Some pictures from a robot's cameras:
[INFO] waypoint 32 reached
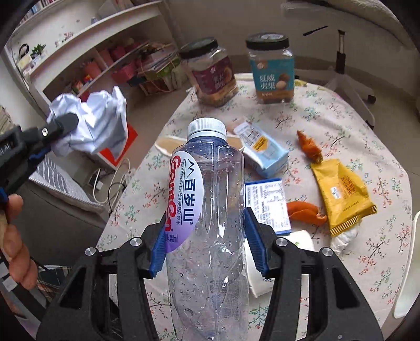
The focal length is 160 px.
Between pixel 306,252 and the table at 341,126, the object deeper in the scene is the table at 341,126.
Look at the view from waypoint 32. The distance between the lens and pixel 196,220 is 9.0cm.
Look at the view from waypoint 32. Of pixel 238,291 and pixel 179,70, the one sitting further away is pixel 179,70.
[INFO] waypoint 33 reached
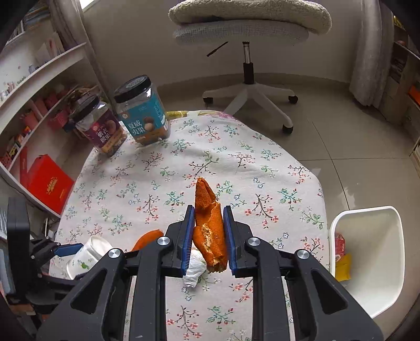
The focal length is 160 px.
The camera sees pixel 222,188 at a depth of 28.5cm.
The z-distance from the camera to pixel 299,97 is 87.0cm.
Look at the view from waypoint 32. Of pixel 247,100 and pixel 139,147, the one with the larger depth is pixel 139,147.
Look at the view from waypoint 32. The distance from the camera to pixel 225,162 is 10.9cm.
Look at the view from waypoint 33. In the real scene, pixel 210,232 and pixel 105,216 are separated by 29.7cm, point to point.
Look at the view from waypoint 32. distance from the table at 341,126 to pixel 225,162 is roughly 30.4cm
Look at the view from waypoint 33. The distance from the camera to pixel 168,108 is 103.1cm.
